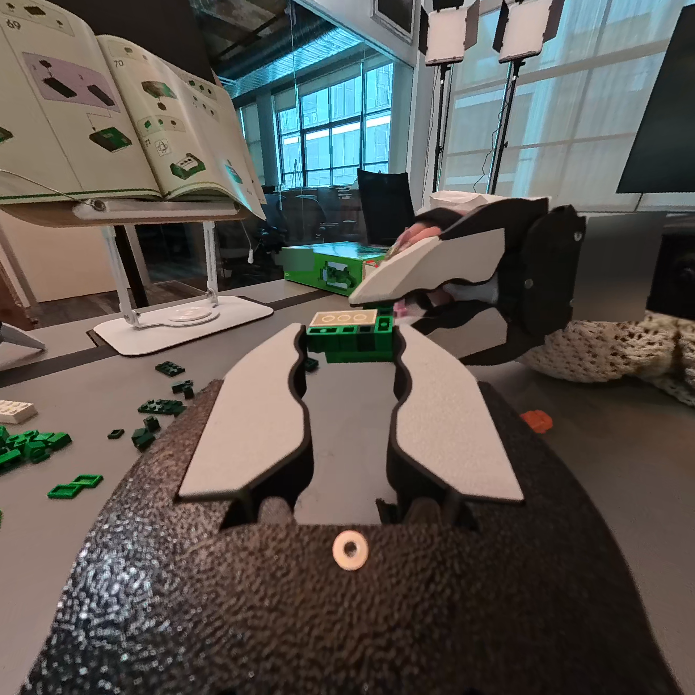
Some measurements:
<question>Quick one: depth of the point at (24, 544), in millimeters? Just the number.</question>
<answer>158</answer>
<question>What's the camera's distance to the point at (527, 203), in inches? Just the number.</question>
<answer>6.2</answer>
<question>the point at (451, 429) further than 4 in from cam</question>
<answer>No.</answer>
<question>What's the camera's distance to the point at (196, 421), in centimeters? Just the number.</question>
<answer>7.8</answer>
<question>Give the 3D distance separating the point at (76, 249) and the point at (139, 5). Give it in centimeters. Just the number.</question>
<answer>344.8</answer>
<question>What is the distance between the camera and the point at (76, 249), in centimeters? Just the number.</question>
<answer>282.2</answer>
